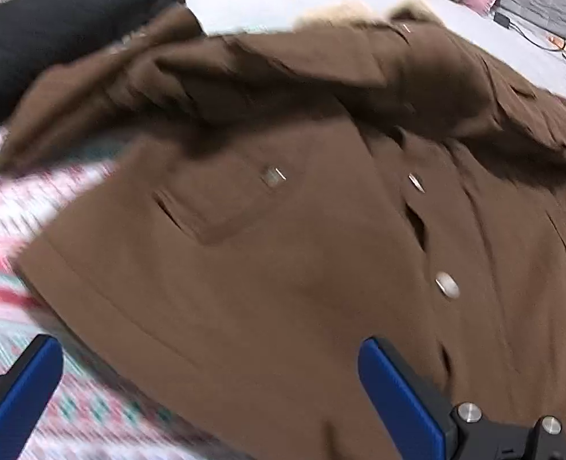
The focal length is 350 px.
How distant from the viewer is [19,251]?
0.155m

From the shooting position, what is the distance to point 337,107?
10.74 inches

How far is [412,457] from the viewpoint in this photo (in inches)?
3.04

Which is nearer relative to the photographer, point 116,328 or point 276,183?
point 116,328

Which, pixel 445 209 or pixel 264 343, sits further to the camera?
pixel 445 209

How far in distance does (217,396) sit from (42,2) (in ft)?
1.860

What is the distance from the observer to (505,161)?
1.057 ft

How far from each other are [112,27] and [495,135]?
1.635 feet

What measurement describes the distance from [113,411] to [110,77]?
0.755ft

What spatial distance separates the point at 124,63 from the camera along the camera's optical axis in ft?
0.751

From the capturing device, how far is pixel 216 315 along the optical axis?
0.169 meters

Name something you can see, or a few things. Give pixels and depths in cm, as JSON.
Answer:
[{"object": "black coat", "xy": [11, 69], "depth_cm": 28.2}]

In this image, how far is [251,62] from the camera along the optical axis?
9.22 inches

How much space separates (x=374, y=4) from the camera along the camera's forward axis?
770mm

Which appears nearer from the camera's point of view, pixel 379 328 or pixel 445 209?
pixel 379 328

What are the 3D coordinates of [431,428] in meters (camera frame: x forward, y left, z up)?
(0.073, -0.039, -0.047)

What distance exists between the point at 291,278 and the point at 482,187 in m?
0.216

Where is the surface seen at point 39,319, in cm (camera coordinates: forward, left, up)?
(16.5, 13.7, -5.1)
